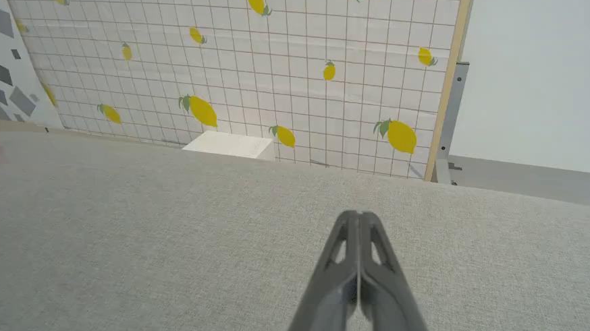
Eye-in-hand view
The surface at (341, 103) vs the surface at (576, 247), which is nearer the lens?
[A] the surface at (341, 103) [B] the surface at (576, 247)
B
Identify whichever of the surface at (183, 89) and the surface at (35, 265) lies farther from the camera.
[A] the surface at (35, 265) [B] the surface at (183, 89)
B
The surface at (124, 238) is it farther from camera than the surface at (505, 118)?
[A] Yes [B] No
B
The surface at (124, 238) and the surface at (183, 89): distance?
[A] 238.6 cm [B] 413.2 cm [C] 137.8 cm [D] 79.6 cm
D
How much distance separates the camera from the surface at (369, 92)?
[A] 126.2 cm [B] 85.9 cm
B
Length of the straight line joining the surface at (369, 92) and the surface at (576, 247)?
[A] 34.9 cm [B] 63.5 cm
B
